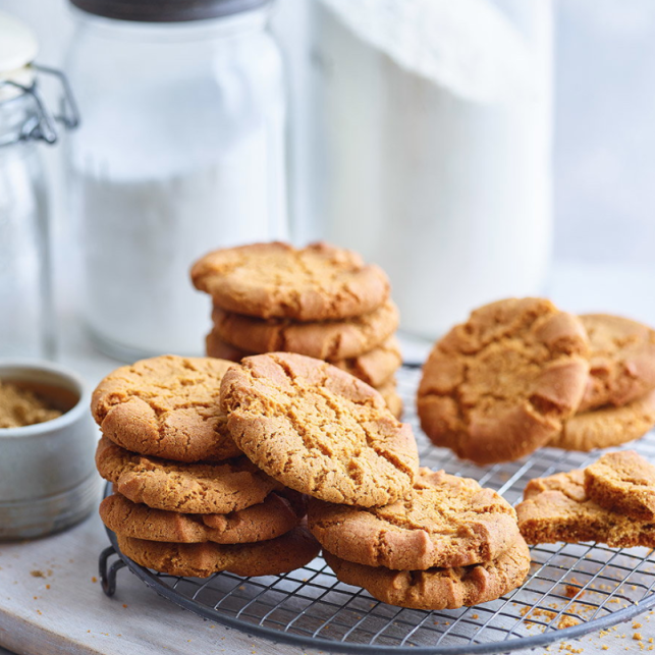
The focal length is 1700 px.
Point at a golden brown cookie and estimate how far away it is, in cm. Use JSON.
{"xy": [420, 527], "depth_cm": 59.5}
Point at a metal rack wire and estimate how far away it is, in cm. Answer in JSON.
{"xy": [501, 620], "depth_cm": 62.1}
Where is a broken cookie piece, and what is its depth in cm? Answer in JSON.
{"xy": [604, 524], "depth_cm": 62.8}
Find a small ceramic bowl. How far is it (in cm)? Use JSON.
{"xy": [7, 459], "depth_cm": 66.9}
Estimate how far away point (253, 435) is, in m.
0.595
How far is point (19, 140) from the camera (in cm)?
76.9
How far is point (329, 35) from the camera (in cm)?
84.1
